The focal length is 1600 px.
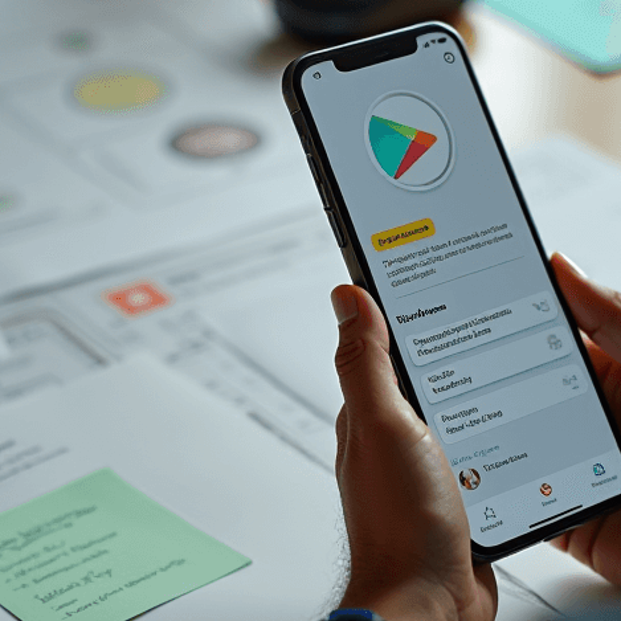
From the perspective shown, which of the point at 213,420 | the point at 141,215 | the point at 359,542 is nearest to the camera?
the point at 359,542

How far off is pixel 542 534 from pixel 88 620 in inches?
8.4

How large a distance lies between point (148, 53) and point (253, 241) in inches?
10.8

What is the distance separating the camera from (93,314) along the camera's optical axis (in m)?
0.96

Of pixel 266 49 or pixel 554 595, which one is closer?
pixel 554 595

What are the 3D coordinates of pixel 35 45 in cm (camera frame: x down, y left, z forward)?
(-21, 22, 124)

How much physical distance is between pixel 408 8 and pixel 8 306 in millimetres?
443

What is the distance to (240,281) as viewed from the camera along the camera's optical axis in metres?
0.99

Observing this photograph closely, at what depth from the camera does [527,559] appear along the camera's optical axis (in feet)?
2.60

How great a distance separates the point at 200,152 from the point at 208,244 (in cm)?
12

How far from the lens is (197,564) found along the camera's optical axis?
0.77m

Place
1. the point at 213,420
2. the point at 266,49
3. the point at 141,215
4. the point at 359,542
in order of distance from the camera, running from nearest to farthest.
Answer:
the point at 359,542, the point at 213,420, the point at 141,215, the point at 266,49

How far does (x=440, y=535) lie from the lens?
27.7 inches

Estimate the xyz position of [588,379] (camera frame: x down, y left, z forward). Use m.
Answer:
(0.03, -0.14, 0.80)

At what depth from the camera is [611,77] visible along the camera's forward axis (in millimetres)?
1236

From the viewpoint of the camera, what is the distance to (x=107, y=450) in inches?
33.0

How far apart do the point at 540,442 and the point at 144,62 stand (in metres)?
0.57

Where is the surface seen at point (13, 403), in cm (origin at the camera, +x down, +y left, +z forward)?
(5, 16, 87)

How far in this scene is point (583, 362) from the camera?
0.80 meters

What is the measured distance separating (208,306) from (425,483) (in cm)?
29

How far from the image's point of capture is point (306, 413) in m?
0.88

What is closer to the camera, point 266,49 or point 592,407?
point 592,407

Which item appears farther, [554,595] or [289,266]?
[289,266]
